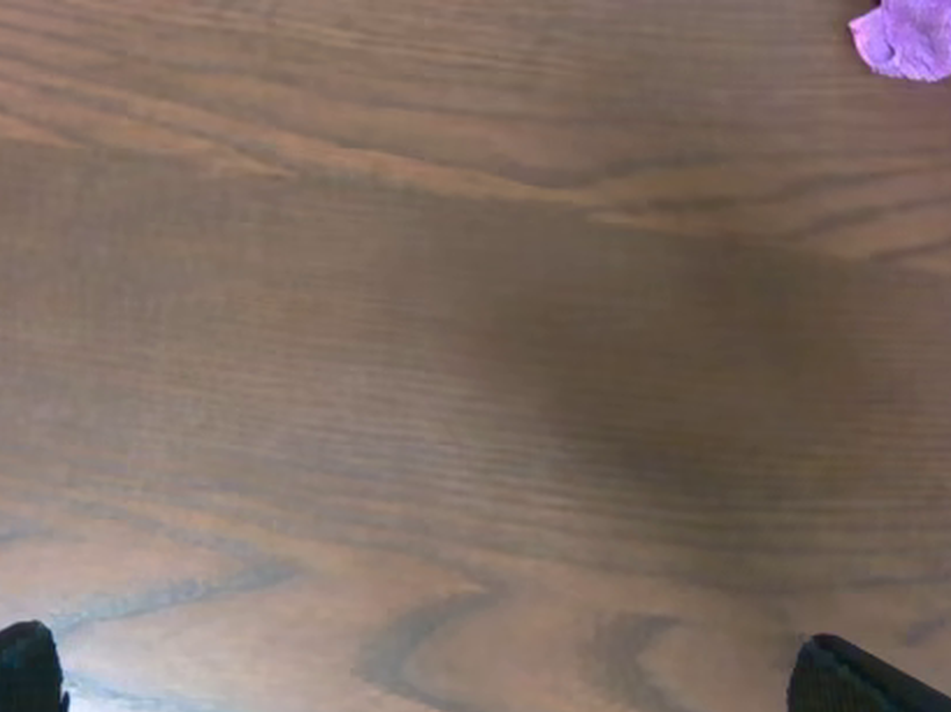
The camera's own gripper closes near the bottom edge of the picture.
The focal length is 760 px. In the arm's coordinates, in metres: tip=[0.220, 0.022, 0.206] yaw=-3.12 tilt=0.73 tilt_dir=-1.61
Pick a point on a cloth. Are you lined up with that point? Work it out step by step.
Cloth: pixel (922, 35)
Going straight down, the gripper lands at: (386, 658)
Offset right in the image ≈ 0.265 m
Offset up in the image ≈ 0.303 m
Image right, in the arm's axes = (cos(yaw), sin(yaw)) = (cos(-3.12), sin(-3.12)) = (-1.000, -0.022)
Image up, in the arm's axes = (-sin(yaw), cos(yaw)) = (0.022, -1.000)
Move = offset right × image right + offset up × image up = 0.265 × (-1.000, -0.022) + 0.303 × (0.022, -1.000) = (-0.258, -0.309) m
Target = tip + move = (0.220, 0.022) + (-0.258, -0.309) = (-0.038, -0.287) m
Distance to move = √((-0.258)² + (-0.309)²) = 0.403 m
Lined up (within 0.02 m)? 0.403 ≥ 0.02, so no
